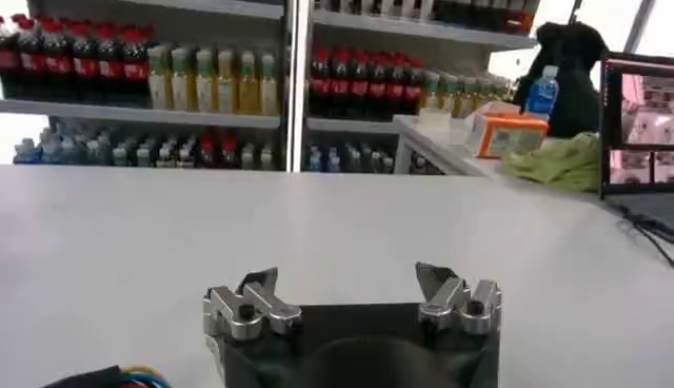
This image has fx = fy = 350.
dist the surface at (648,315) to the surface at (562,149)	41.0cm
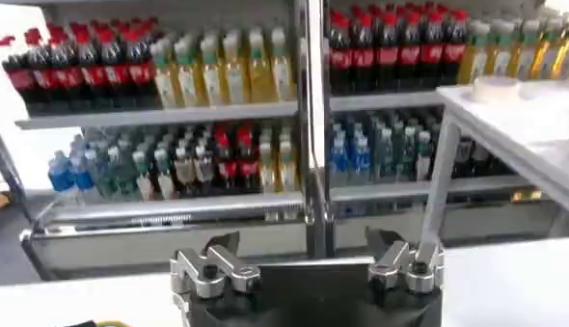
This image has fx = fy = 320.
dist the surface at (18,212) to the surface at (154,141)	121.4cm
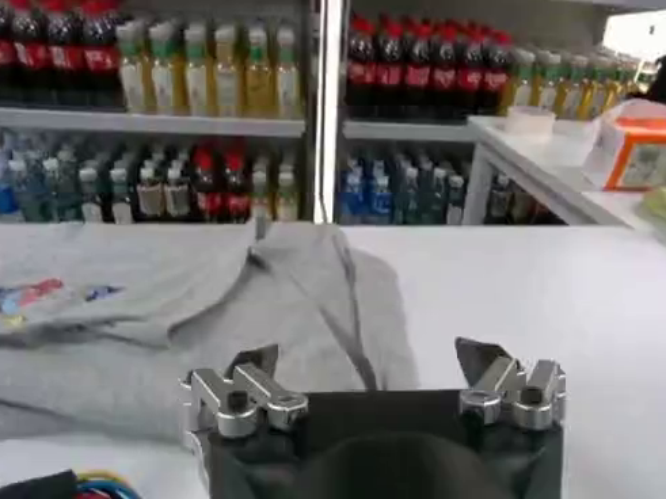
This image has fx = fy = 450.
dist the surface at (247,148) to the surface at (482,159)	67.3cm
